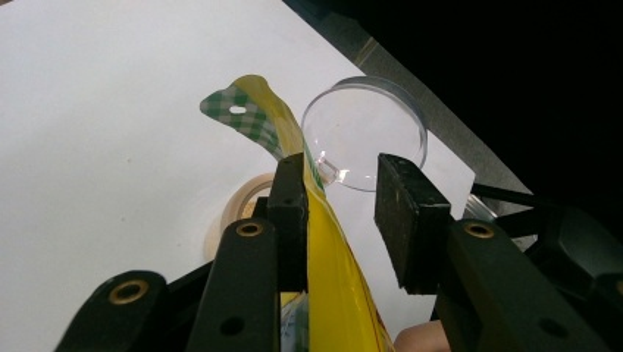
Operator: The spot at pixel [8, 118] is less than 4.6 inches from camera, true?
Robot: No
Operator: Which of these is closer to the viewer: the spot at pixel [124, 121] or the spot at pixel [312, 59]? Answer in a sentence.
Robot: Comparing the spot at pixel [124, 121] with the spot at pixel [312, 59], the nearer to the camera is the spot at pixel [124, 121].
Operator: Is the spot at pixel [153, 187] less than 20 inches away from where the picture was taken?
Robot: Yes
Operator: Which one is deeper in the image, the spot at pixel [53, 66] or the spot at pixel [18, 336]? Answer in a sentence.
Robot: For the spot at pixel [18, 336] versus the spot at pixel [53, 66], the deeper object is the spot at pixel [53, 66].
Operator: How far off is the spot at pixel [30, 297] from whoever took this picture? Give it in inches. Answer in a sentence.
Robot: The distance from the camera to the spot at pixel [30, 297] comes out to 8.5 inches.
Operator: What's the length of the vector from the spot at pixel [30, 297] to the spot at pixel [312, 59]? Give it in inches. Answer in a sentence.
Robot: The straight-line distance between the spot at pixel [30, 297] and the spot at pixel [312, 59] is 14.0 inches.
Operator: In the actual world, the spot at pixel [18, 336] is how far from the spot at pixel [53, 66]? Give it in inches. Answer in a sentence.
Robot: The direct distance between the spot at pixel [18, 336] and the spot at pixel [53, 66] works out to 8.3 inches.
